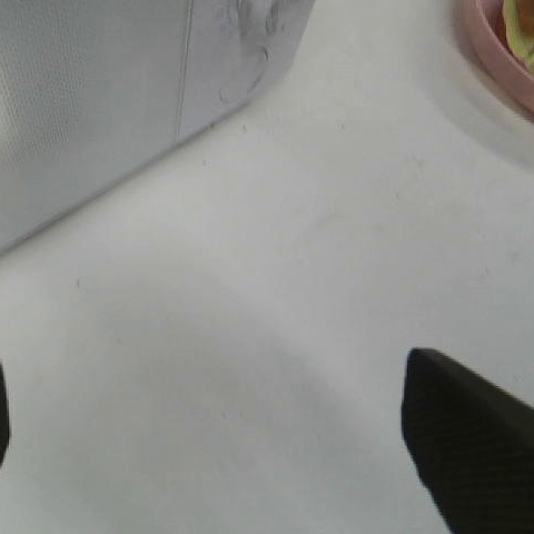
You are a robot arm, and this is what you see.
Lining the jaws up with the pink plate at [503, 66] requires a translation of 22.9cm right and 4.9cm up.
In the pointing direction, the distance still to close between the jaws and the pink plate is 32.6cm.
